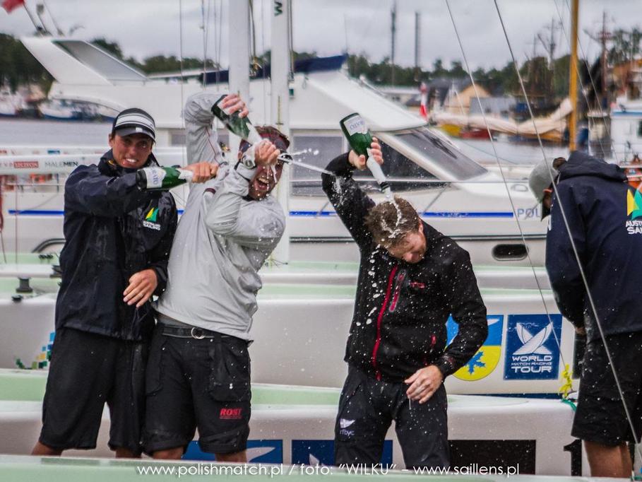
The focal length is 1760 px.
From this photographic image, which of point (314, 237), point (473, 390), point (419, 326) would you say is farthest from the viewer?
point (314, 237)

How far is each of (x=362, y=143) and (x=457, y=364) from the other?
1.01 metres

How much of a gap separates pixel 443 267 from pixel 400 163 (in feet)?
38.2

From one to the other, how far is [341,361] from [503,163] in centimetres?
1534

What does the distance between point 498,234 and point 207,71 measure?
3.53m

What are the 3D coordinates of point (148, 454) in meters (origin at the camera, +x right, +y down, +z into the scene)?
(-0.66, 0.81, 6.73)

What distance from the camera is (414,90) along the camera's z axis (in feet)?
246

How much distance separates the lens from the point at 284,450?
859 centimetres

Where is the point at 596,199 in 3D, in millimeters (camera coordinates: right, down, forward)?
(1128, -169, 7203)

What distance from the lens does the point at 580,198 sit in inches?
285

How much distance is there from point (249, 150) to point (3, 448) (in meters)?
2.52

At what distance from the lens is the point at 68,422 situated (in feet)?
21.8

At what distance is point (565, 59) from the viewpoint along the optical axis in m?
34.9

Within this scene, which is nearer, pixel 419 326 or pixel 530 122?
pixel 419 326

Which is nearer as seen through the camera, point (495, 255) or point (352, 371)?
point (352, 371)

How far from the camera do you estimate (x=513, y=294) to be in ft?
38.0

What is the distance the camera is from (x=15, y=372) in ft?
31.7

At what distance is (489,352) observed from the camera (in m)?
11.2

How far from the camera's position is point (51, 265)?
13.8 m

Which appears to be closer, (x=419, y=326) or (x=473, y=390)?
(x=419, y=326)

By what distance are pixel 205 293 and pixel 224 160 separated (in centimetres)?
85

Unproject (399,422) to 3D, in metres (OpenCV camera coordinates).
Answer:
(0.30, 0.69, 6.71)

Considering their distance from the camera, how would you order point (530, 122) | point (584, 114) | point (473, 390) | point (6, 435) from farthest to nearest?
1. point (530, 122)
2. point (584, 114)
3. point (473, 390)
4. point (6, 435)
